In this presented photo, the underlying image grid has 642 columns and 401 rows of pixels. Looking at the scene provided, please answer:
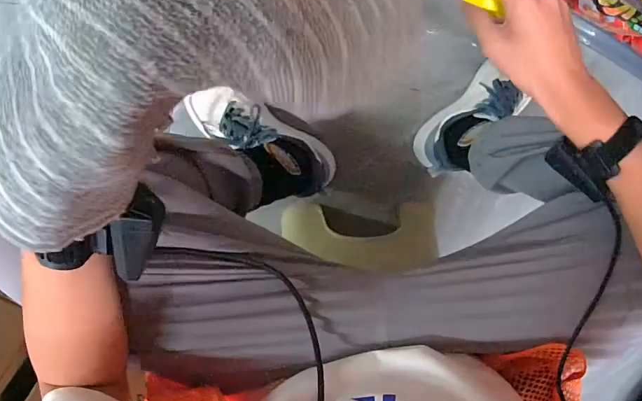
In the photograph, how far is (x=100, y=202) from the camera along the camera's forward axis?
0.562 feet

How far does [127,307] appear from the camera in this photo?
1.144 feet

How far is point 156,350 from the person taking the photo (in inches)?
13.87

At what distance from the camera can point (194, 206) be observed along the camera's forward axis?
41.9 centimetres

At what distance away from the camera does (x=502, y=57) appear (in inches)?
12.89

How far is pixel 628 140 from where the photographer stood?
0.293 metres

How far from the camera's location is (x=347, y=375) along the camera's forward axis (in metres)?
0.326
